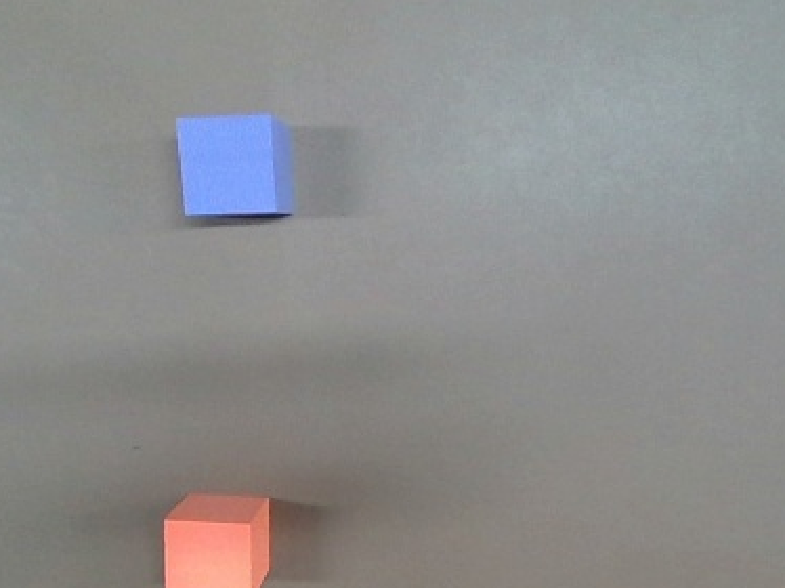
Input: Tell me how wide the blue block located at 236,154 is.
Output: Around 70mm.
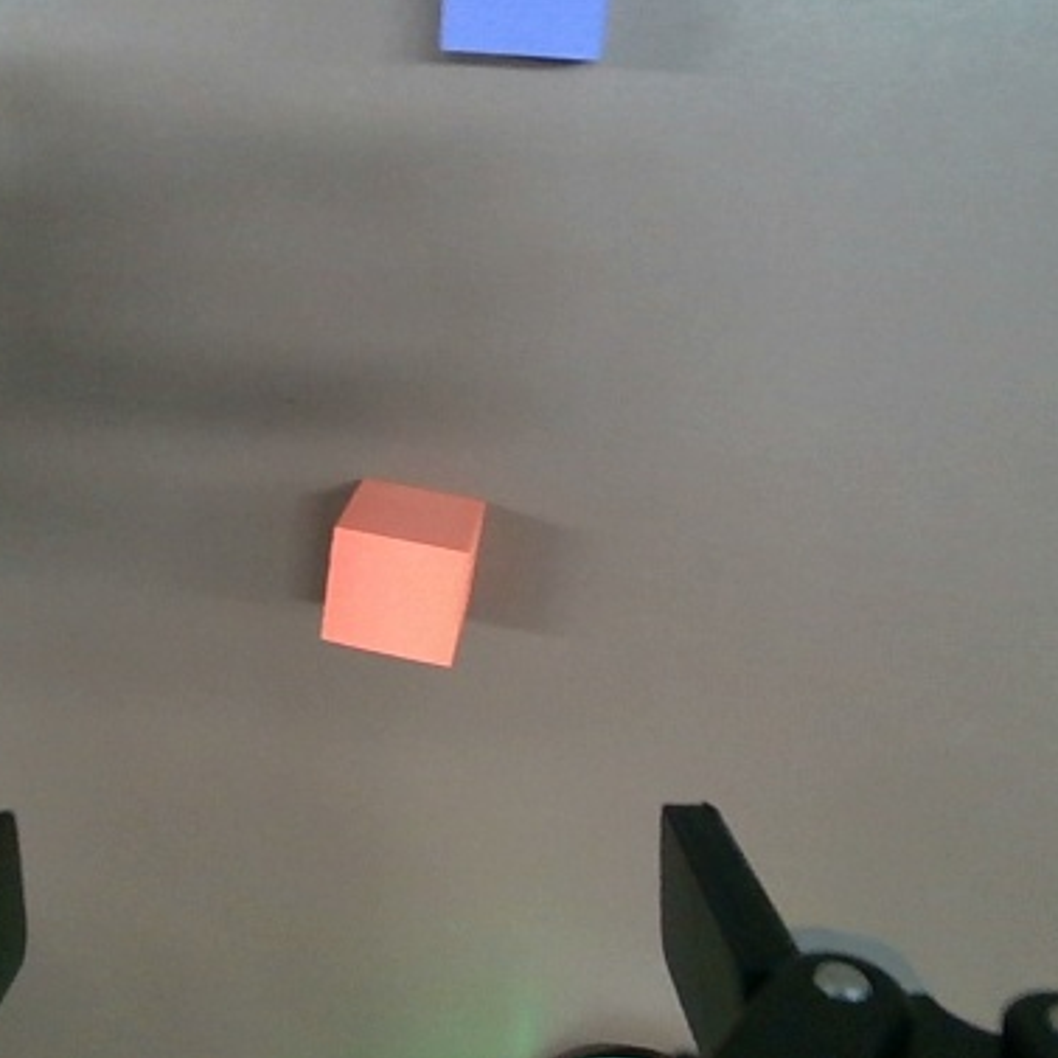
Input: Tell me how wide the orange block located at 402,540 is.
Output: Around 64mm.
